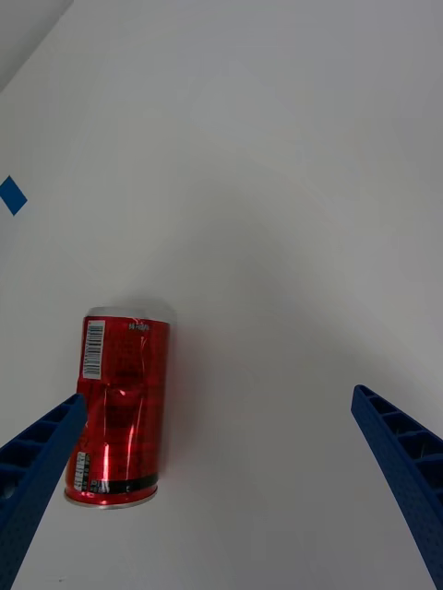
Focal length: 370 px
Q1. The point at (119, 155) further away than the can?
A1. yes

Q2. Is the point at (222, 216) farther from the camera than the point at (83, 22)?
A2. no

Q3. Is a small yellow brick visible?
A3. no

